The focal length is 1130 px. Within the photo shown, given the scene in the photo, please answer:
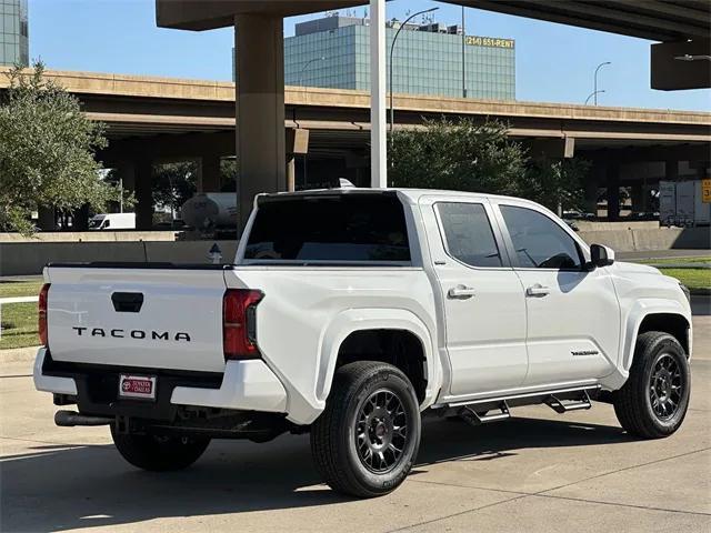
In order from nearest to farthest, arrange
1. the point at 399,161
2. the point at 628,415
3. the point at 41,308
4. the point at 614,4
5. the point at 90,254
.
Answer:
the point at 41,308 → the point at 628,415 → the point at 614,4 → the point at 90,254 → the point at 399,161

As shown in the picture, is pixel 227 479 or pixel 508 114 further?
pixel 508 114

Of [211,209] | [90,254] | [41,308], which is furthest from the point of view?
[211,209]

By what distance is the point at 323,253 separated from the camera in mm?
8250

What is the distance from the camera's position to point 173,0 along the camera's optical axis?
3372 centimetres

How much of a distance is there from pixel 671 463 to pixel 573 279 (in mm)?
1540

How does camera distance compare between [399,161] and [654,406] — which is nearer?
[654,406]

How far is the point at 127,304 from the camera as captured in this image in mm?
6887

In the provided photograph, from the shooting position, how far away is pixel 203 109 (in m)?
56.7

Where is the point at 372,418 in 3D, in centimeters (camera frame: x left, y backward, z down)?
(-11, -709, 95)

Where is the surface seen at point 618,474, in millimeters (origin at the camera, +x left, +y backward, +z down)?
(-1807, -7773, 1432)

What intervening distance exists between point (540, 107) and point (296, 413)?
218ft

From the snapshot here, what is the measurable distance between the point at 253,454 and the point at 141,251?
32120 millimetres

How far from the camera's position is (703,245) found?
60.7m

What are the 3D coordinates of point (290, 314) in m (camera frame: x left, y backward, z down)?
(0.38, -6.66, 0.28)

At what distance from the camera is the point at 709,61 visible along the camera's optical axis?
38.8 meters

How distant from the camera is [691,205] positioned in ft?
260

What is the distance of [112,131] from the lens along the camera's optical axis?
216 ft

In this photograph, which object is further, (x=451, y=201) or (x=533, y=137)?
(x=533, y=137)

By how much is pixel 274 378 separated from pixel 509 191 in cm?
4431

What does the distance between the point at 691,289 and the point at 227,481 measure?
20.4 meters

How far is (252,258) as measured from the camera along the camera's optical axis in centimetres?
854

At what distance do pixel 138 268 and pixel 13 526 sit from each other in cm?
167
